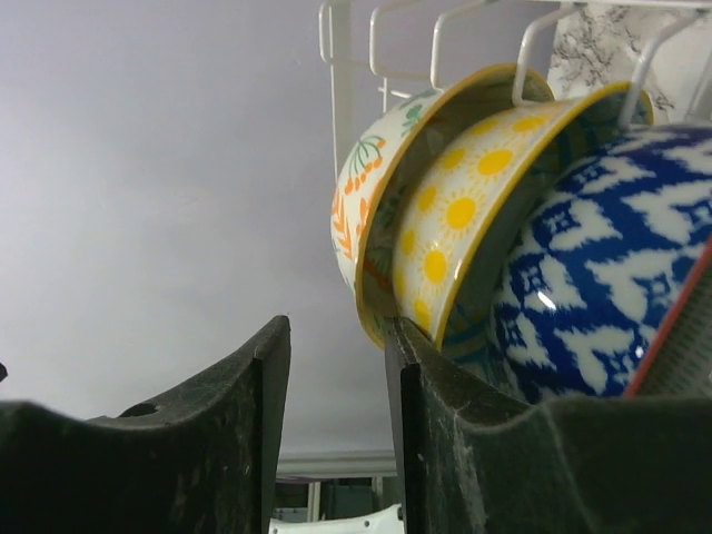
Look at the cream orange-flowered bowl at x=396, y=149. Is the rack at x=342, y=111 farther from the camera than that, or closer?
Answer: farther
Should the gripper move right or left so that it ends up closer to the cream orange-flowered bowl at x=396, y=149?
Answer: right
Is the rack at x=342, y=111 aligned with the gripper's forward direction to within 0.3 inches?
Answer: No.
